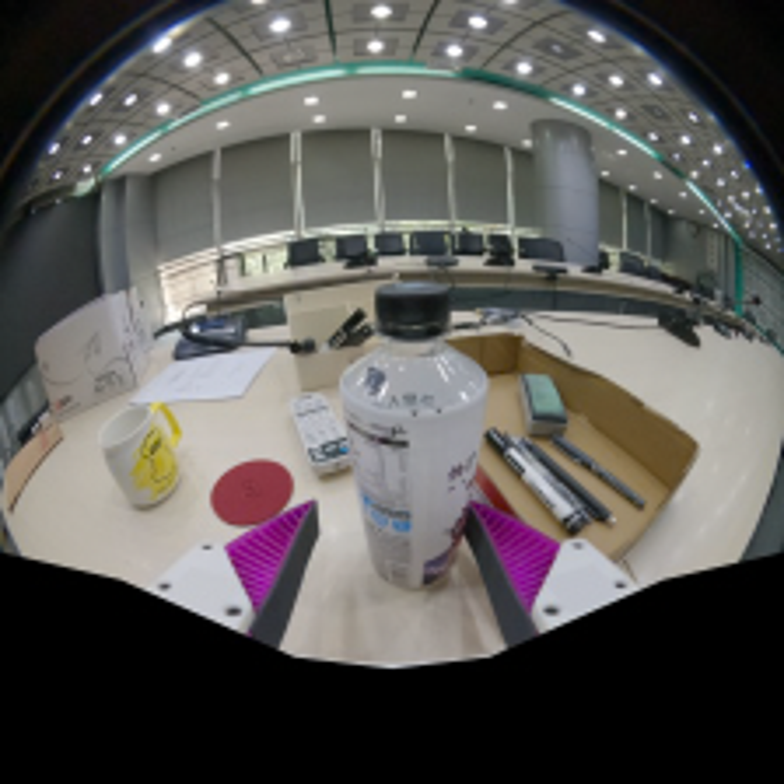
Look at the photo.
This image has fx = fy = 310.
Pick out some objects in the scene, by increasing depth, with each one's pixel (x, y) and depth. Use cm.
1. clear plastic bottle: [414, 407]; 11.2 cm
2. red round coaster: [253, 491]; 26.9 cm
3. cardboard box tray: [617, 428]; 28.4 cm
4. white remote control: [323, 439]; 30.3 cm
5. green whiteboard eraser: [544, 411]; 30.8 cm
6. beige box: [316, 313]; 49.5 cm
7. white paper sheet: [229, 376]; 50.9 cm
8. black monitor: [628, 264]; 289.5 cm
9. black monitor: [551, 250]; 290.3 cm
10. black monitor: [299, 253]; 417.6 cm
11. black monitor: [421, 243]; 435.6 cm
12. black monitor: [351, 246]; 439.4 cm
13. black monitor: [390, 243]; 454.2 cm
14. black monitor: [467, 243]; 470.7 cm
15. black monitor: [498, 246]; 488.1 cm

